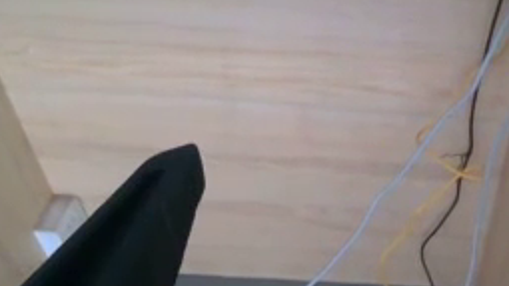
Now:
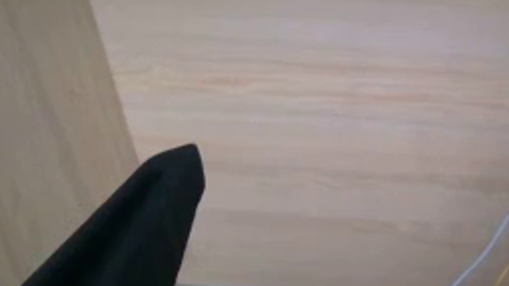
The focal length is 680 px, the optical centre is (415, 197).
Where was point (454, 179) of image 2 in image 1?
[341, 162]
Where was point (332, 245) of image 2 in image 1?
[233, 228]
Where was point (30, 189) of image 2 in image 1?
out of view
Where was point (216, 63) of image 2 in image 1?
[88, 44]
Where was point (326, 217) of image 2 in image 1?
[222, 199]
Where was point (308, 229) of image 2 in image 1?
[207, 212]
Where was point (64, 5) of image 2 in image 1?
out of view
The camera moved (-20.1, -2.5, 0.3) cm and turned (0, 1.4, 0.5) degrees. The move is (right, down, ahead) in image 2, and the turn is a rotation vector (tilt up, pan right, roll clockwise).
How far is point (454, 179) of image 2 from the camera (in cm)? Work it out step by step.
Match in image 1: (341, 162)
Lens distortion: small
Corrected for the turn = (341, 162) rotated by (0, -1.4, -0.5) degrees = (324, 163)
Parallax in x = 324 - 454 = -130 px
Pixels from centre = 324 - 415 = -91 px
Depth = (focal length * move right - pixels from centre * move ahead) / parallax = (680 * (-20.1) - (-91) * 0.3) / (-130) = (-13668 - (-27.3)) / (-130) = -13640.7 / (-130) = 104.9 cm
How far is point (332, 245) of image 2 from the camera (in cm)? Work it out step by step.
Match in image 1: (233, 228)
Lens distortion: small
Corrected for the turn = (233, 228) rotated by (0, -1.4, -0.5) degrees = (215, 230)
Parallax in x = 215 - 332 = -117 px
Pixels from centre = 215 - 415 = -200 px
Depth = (focal length * move right - pixels from centre * move ahead) / parallax = (680 * (-20.1) - (-200) * 0.3) / (-117) = (-13668 - (-60)) / (-117) = -13608 / (-117) = 116.3 cm
